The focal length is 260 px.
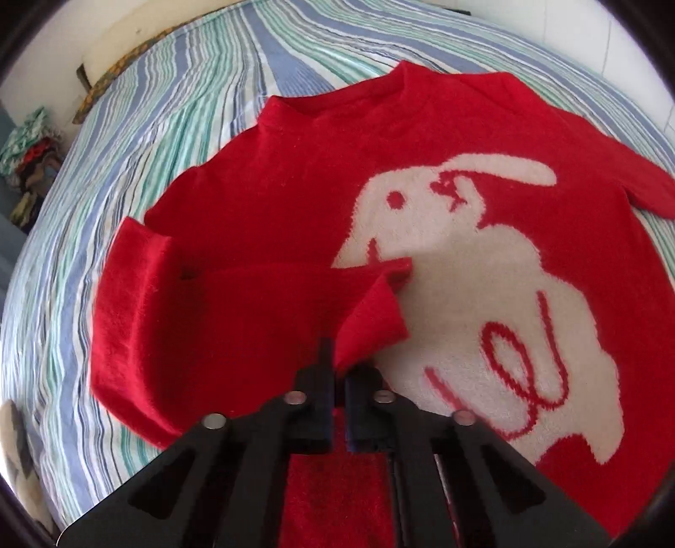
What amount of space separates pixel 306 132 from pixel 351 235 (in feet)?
0.318

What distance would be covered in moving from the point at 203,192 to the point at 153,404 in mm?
142

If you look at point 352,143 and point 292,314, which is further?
point 352,143

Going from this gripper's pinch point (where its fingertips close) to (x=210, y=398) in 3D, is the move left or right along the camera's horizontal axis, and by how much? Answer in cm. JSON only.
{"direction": "left", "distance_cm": 5.7}

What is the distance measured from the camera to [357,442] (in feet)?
0.212

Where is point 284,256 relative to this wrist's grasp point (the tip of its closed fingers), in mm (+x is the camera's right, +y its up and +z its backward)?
(-26, 47, -2)

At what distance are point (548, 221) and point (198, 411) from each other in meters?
0.207

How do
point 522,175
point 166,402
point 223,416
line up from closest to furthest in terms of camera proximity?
point 223,416, point 166,402, point 522,175

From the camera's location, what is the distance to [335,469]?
8.5 centimetres

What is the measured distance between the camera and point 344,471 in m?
0.084

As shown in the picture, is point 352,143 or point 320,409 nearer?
point 320,409

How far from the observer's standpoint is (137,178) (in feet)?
0.707

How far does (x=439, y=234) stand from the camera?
11.7 centimetres

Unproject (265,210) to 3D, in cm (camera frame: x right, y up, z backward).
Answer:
(-4.1, 4.1, -14.6)

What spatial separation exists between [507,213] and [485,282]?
0.151ft

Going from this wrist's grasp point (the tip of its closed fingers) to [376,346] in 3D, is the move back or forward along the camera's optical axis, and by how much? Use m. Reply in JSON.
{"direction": "back", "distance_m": 0.034}

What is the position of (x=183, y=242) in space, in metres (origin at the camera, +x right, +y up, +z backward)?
(-0.098, 0.024, -0.146)

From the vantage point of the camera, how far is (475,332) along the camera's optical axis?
3.76 inches

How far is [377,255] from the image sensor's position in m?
0.123

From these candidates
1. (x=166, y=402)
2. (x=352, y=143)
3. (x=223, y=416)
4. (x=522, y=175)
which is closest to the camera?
(x=223, y=416)

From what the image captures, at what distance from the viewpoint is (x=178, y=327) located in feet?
0.367

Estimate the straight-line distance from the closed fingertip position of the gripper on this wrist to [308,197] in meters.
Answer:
0.085

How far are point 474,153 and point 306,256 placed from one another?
12.7 cm

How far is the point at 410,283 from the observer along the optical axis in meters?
0.110

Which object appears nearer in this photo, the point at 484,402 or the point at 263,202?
the point at 484,402

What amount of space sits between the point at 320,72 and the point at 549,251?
30.2cm

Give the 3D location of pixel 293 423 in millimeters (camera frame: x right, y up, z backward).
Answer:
(-12, -43, -69)
